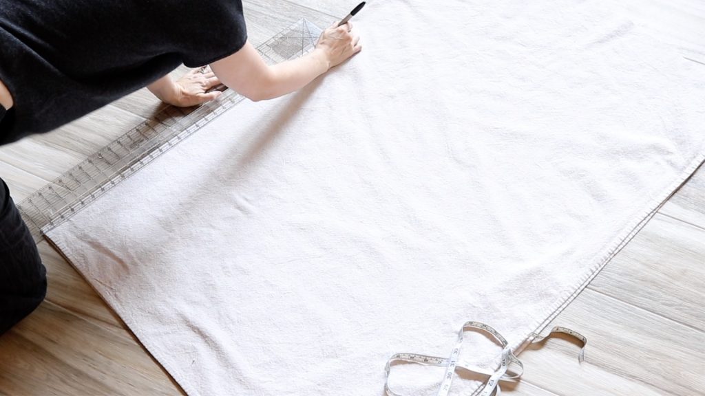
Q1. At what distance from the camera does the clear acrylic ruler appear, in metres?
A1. 1.64 m

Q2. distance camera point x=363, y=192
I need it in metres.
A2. 1.58 m

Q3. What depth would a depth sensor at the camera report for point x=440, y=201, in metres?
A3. 1.56 m

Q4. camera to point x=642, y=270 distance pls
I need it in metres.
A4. 1.51 m

